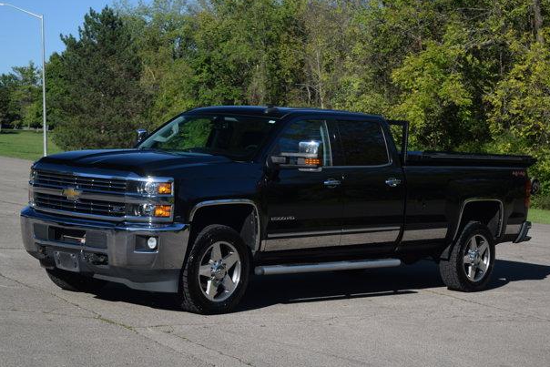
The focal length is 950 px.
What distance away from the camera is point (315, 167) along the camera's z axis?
9180 millimetres

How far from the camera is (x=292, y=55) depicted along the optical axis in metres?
70.0

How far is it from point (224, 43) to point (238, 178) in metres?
66.2

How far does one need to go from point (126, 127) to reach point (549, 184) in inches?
1472

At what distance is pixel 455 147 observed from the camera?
38.2 meters

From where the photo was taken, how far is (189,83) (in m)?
76.5

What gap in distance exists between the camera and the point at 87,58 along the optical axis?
6184 centimetres

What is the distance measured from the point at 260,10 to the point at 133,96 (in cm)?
1374

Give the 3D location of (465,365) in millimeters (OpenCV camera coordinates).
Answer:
(1454, 1388, 7254)

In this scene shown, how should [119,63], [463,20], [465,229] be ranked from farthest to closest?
[119,63] > [463,20] > [465,229]

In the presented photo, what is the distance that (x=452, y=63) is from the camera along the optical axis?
3300 centimetres

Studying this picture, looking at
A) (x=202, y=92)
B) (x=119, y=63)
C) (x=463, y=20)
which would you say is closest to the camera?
(x=463, y=20)

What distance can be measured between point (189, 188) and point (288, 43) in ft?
210

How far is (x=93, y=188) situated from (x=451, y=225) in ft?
14.3

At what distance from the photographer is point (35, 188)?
920cm

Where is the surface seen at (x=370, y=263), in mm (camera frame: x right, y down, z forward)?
(999, 841, 9997)

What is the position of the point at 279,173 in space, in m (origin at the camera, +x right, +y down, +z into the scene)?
(0.04, -0.10, 9.18)

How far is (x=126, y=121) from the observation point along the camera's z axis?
63236mm

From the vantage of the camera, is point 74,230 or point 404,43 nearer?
point 74,230

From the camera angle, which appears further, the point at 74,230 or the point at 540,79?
the point at 540,79

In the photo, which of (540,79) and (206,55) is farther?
(206,55)

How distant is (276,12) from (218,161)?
63.3 m

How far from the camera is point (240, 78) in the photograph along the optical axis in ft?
247
